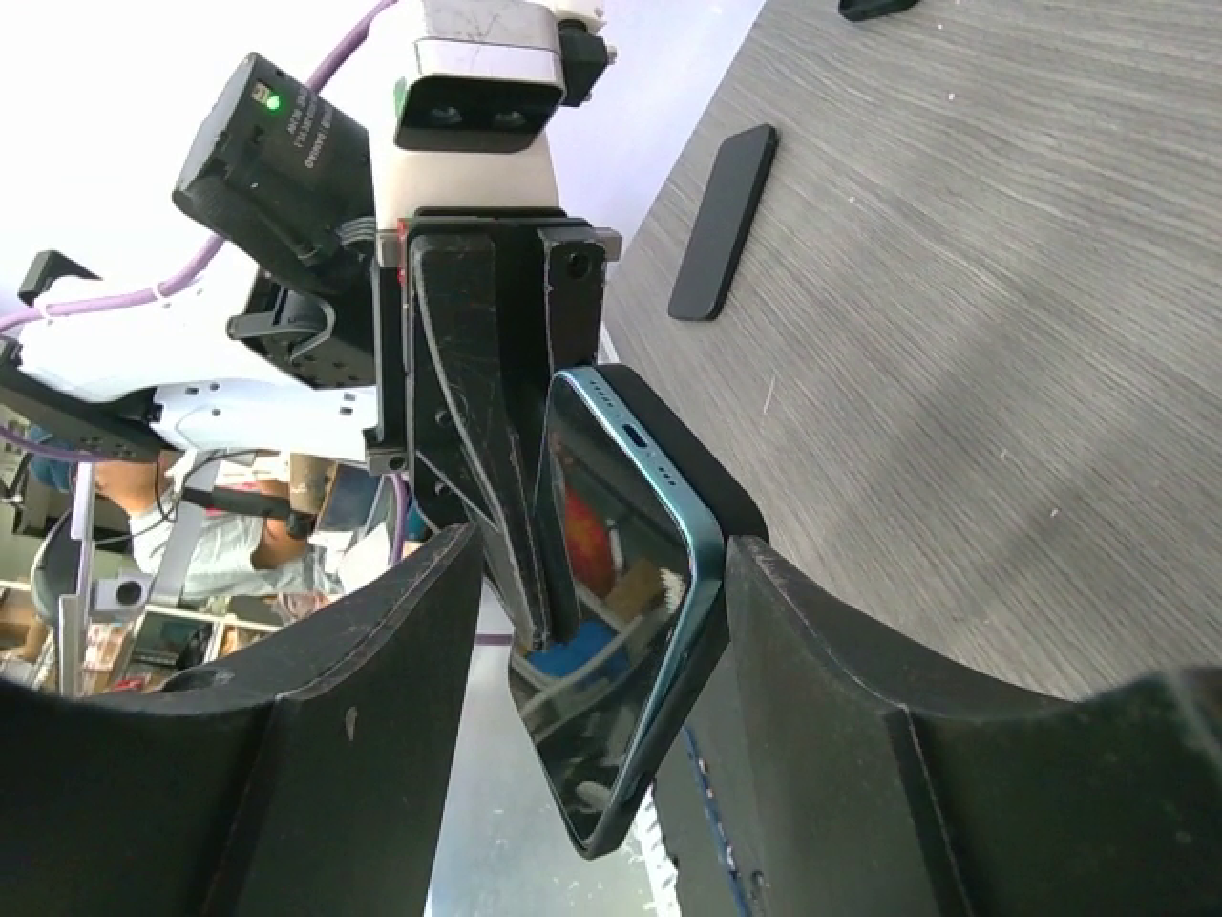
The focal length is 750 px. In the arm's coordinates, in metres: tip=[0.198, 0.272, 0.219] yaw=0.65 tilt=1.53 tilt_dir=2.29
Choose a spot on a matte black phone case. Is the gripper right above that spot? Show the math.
Matte black phone case: at (722, 495)
Where the gripper would land: (1144, 715)
Gap right in the picture ≈ 0.014 m (as if seen from straight overhead; perspective puts the point's pixel left of the landing spot)
Gap up in the picture ≈ 0.012 m
Picture right, in the arm's axes = (cos(yaw), sin(yaw)) = (cos(0.65), sin(0.65)) = (0.796, 0.605)
Picture up, in the arm's axes = (-sin(yaw), cos(yaw)) = (-0.605, 0.796)
Move = gap right × picture right + gap up × picture up = 0.014 × (0.796, 0.605) + 0.012 × (-0.605, 0.796) = (0.004, 0.018) m
New position = tip + move = (0.198, 0.272) + (0.004, 0.018) = (0.202, 0.290) m
Distance to move = √(0.004² + 0.018²) = 0.018 m
Lined up (within 0.02 m)? 0.018 < 0.02, so yes
